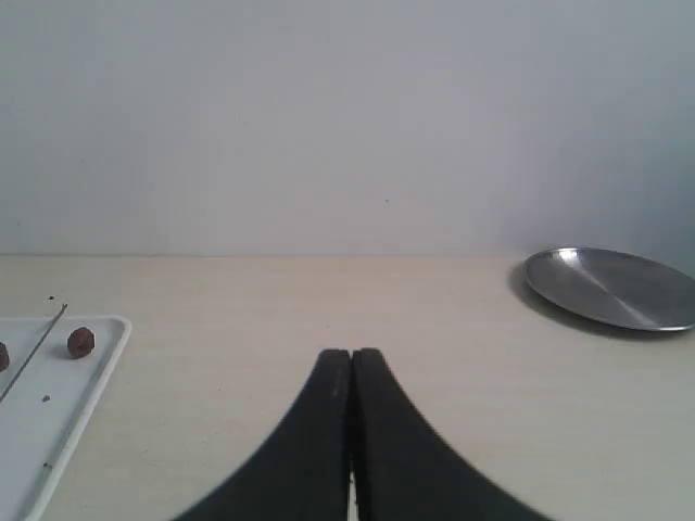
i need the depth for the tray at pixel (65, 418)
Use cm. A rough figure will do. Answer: I'd say 40 cm.
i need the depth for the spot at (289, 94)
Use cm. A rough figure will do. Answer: I'd say 58 cm.
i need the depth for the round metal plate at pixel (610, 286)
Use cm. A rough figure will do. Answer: I'd say 63 cm.
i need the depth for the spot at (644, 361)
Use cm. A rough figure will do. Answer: I'd say 50 cm.
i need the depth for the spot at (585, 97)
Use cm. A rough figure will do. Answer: I'd say 60 cm.
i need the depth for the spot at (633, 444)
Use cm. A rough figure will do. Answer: I'd say 40 cm.
